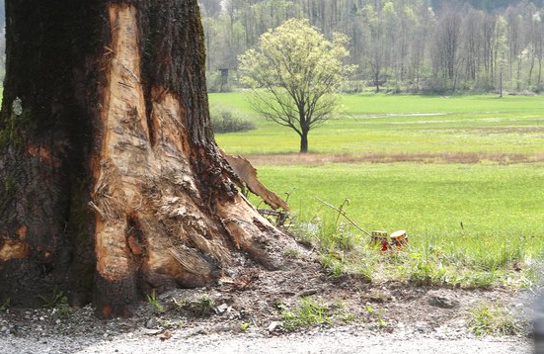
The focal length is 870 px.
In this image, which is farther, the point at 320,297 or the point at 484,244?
the point at 484,244

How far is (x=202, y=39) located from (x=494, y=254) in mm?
3795

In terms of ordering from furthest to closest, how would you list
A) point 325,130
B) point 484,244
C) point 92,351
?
1. point 325,130
2. point 484,244
3. point 92,351

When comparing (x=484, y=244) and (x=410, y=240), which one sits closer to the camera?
(x=410, y=240)

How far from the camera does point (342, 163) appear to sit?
45.4 metres

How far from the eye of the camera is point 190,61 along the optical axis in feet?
21.9

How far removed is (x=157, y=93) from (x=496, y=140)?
183 feet

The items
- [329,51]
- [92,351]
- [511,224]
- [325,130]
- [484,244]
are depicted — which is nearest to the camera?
[92,351]

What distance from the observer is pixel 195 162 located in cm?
674

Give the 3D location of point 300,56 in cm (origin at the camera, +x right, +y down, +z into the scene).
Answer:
(194, -807, 5873)

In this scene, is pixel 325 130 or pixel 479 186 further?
pixel 325 130

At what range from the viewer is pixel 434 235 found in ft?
45.7

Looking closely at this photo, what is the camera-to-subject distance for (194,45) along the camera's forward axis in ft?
22.1

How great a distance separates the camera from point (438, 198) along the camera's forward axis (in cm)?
2738

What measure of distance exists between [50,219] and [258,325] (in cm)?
169

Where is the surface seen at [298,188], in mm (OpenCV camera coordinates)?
(980, 416, 31800)

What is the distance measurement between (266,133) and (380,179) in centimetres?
4209

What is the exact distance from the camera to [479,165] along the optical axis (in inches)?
1608

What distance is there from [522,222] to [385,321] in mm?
15810

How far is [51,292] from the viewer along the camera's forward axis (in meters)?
6.11

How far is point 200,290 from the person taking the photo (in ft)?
20.3

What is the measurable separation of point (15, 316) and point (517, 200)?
73.7 ft

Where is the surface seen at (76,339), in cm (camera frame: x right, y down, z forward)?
(-124, 103, 560)
